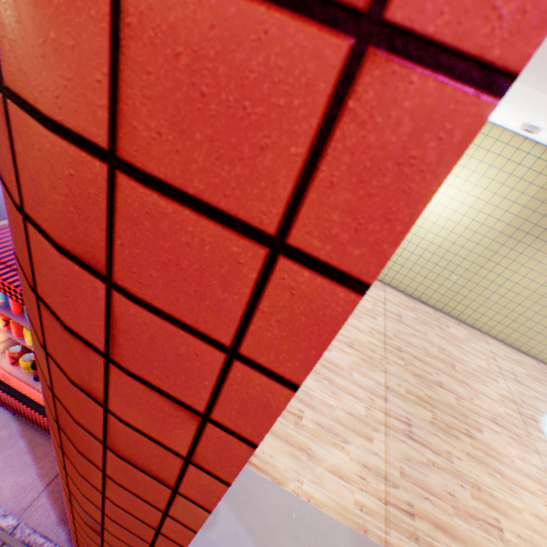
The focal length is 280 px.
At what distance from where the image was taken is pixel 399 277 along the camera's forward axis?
804 centimetres

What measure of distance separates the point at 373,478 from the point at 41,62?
477 cm

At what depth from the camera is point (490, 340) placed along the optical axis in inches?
306

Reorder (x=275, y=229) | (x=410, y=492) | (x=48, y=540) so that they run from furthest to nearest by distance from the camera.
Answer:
(x=410, y=492) → (x=48, y=540) → (x=275, y=229)

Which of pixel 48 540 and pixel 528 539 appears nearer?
pixel 48 540

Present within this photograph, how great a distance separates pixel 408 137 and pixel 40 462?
3970mm

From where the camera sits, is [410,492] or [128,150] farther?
[410,492]

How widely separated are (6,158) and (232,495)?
3.67 m

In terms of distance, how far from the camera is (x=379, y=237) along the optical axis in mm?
272

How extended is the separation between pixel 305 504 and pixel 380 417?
1.92 m

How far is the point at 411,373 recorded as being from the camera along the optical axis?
5.59m

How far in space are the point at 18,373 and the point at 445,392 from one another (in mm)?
6537

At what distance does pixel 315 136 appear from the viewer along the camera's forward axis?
0.82ft

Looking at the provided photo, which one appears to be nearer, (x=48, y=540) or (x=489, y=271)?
(x=48, y=540)

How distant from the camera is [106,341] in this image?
53 cm

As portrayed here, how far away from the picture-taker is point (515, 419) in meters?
5.57

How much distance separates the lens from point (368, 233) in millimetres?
274

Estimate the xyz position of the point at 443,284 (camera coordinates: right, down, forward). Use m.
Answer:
(4.69, 0.32, 7.72)

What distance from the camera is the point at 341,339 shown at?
5.67 metres

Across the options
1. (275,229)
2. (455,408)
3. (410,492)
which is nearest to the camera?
(275,229)

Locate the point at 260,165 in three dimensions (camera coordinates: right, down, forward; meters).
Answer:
(-0.01, -0.11, 0.28)

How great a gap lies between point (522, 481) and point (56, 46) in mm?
6943

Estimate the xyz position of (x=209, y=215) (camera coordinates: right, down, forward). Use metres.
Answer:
(-0.07, -0.07, 0.32)
